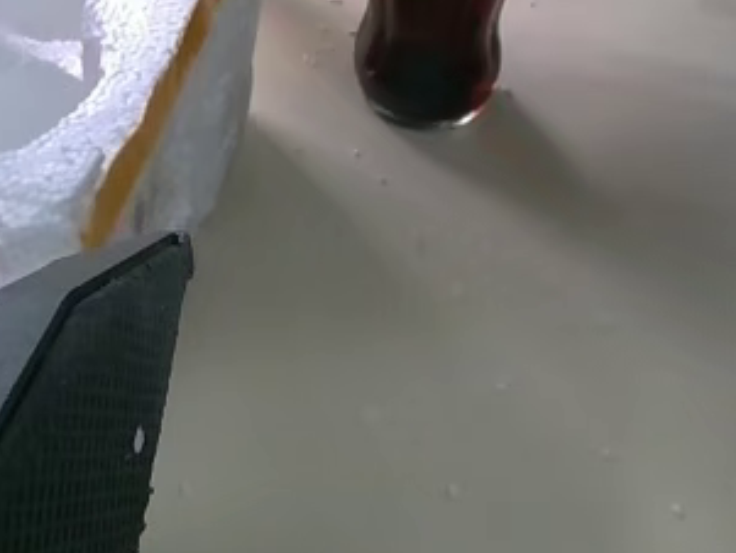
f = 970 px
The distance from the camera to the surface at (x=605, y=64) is 38.6 cm.
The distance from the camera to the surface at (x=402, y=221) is 32.2 cm.
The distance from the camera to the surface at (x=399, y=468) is 26.2 cm.
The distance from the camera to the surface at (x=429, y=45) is 32.5 cm.
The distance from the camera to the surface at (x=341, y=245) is 31.2 cm.
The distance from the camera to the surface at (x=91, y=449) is 7.9 cm.
